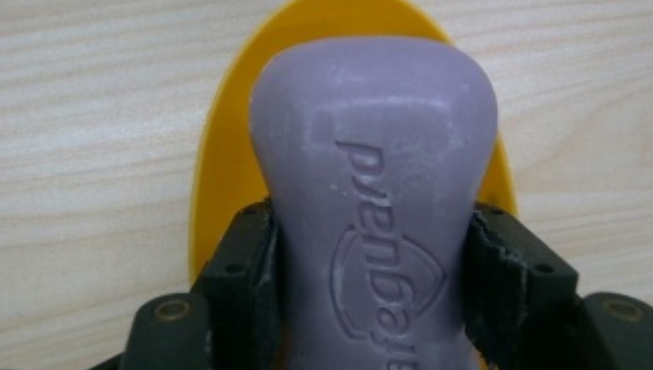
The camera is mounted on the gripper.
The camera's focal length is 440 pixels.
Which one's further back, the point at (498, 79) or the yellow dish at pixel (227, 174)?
The point at (498, 79) is deeper.
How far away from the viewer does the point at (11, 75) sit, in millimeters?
I'd estimate 145 mm.
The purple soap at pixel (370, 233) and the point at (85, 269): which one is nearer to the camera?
Should be the purple soap at pixel (370, 233).
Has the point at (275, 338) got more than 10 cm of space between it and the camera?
No
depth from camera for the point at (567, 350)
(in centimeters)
It's about 6.8 cm away.
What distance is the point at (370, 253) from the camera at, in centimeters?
7.7 cm or so.
